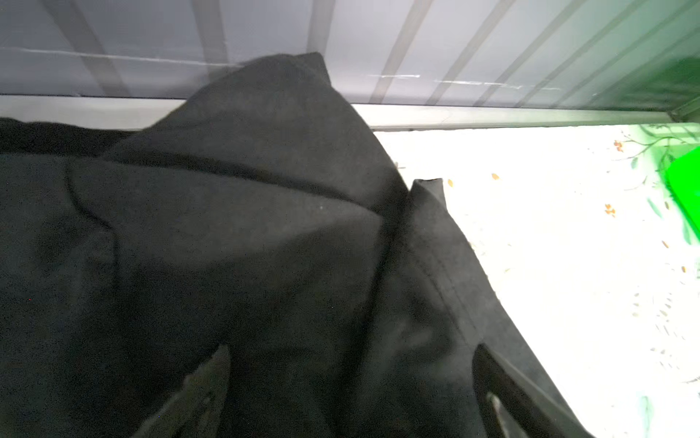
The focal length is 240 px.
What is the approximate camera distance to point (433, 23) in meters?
0.153

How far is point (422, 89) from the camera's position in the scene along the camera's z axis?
0.204 meters

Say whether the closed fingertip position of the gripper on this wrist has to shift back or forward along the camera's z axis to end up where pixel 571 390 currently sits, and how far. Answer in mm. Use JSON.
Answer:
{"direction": "forward", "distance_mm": 53}

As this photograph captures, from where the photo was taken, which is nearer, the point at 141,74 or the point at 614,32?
the point at 141,74

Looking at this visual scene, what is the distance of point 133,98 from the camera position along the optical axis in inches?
5.82

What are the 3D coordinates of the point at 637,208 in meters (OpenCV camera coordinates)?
(0.272, -0.009, 0.232)

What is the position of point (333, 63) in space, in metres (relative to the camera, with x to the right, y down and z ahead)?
(-0.011, -0.095, 0.161)

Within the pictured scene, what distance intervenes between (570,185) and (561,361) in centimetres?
13.9

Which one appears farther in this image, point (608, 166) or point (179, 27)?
point (608, 166)

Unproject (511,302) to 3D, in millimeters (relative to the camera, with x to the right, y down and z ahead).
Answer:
(102, 49, 154)

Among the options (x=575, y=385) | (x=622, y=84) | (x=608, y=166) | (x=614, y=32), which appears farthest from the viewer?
(x=622, y=84)

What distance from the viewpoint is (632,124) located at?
0.933 ft

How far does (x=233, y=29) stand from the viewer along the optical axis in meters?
0.129

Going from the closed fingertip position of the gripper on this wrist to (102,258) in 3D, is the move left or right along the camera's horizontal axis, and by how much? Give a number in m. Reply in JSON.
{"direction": "left", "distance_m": 0.094}

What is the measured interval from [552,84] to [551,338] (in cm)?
22.3

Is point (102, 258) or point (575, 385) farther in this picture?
point (575, 385)

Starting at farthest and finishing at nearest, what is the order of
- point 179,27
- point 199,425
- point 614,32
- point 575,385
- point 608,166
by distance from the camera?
1. point 608,166
2. point 614,32
3. point 575,385
4. point 179,27
5. point 199,425

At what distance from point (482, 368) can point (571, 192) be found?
0.659 ft

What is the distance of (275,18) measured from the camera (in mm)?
129

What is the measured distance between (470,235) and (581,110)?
27.4cm

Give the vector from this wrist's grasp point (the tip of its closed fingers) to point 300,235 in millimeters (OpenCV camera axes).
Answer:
(-22, -44, 22)

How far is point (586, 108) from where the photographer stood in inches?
11.81

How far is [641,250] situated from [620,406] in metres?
0.132

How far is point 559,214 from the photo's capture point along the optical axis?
0.642ft

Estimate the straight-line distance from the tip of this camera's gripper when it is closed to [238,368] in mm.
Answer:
45

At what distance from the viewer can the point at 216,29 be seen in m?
0.126

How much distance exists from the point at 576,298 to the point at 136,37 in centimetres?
30.2
